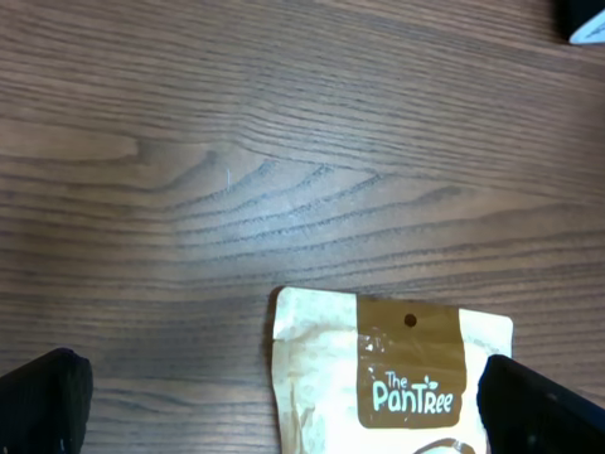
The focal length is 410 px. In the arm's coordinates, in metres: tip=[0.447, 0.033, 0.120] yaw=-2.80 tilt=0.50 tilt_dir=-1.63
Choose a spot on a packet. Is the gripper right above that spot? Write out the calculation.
Packet: at (378, 360)
Going straight down, the gripper lands at: (229, 292)
Offset right in the picture ≈ 0.076 m
Offset up in the picture ≈ -0.033 m
Picture right, in the arm's axes = (cos(yaw), sin(yaw)) = (cos(-2.80), sin(-2.80)) = (-0.942, -0.335)
Picture up, in the arm's axes = (-sin(yaw), cos(yaw)) = (0.335, -0.942)
Move = offset right × picture right + offset up × picture up = 0.076 × (-0.942, -0.335) + (-0.033) × (0.335, -0.942) = (-0.083, 0.006) m
Target = tip + move = (0.447, 0.033) + (-0.083, 0.006) = (0.364, 0.039) m
Length of the move = √((-0.083)² + 0.006²) = 0.083 m
Lined up (within 0.02 m)? 0.083 ≥ 0.02, so no
